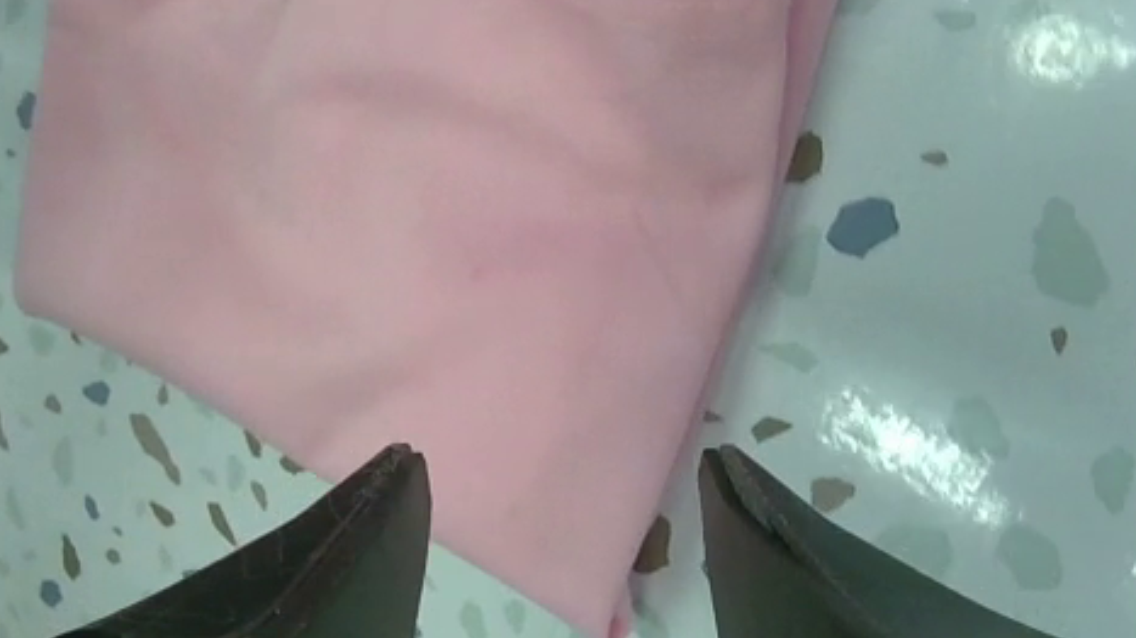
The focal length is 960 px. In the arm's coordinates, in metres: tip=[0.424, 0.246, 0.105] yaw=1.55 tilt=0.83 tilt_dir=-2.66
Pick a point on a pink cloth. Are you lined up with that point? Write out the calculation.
Pink cloth: at (434, 45)
Spot straight below the gripper: (746, 368)
Gap right in the image ≈ -0.077 m
Gap up in the image ≈ 0.077 m
Image right, in the arm's axes = (cos(yaw), sin(yaw)) = (cos(1.55), sin(1.55)) = (0.021, 1.000)
Image up, in the arm's axes = (-sin(yaw), cos(yaw)) = (-1.000, 0.021)
Move = gap right * image right + gap up * image up = -0.077 * (0.021, 1.000) + 0.077 * (-1.000, 0.021) = (-0.079, -0.075) m
Goal = tip + move = (0.424, 0.246) + (-0.079, -0.075) = (0.345, 0.171) m
Length of the move = sqrt((-0.079)^2 + (-0.075)^2) = 0.109 m
Lined up (within 0.02 m)? 0.109 >= 0.02, so no
